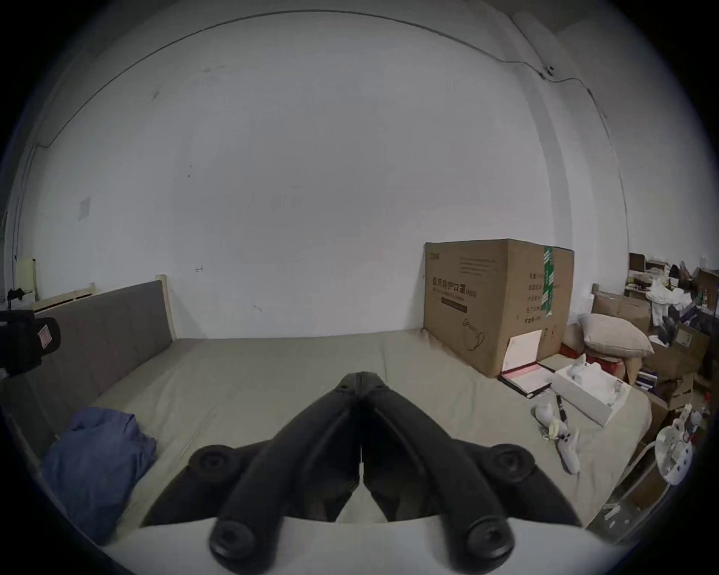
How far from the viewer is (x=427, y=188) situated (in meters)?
1.074

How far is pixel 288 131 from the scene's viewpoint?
90.3 centimetres

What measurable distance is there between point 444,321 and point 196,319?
1.339m

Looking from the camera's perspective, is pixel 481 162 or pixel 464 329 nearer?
pixel 464 329

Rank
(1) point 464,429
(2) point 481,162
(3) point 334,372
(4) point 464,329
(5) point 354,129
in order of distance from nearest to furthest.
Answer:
(1) point 464,429, (3) point 334,372, (4) point 464,329, (5) point 354,129, (2) point 481,162

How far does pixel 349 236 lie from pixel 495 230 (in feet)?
3.068

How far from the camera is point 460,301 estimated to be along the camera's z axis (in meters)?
0.846

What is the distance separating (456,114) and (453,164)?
1.375 ft

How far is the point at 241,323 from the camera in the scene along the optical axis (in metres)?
1.027

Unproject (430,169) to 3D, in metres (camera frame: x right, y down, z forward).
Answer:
(0.405, -0.678, 1.056)

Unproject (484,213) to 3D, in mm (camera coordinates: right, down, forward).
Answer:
(778, -462, 1133)

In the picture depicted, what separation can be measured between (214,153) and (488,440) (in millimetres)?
1645

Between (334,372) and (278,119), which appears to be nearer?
(334,372)

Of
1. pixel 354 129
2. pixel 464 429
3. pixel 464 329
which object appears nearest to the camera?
pixel 464 429

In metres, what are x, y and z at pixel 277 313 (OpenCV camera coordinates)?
(-0.427, 0.133, 1.054)

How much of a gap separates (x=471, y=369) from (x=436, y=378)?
16.5cm

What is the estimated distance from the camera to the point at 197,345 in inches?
34.63

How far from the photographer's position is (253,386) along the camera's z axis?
2.021 ft

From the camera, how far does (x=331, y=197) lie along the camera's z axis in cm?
101.0

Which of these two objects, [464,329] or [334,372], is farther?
[464,329]

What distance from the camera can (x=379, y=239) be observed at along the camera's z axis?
108.9 centimetres

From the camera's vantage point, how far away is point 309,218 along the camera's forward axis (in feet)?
3.314

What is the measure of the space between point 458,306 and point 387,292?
0.399 metres
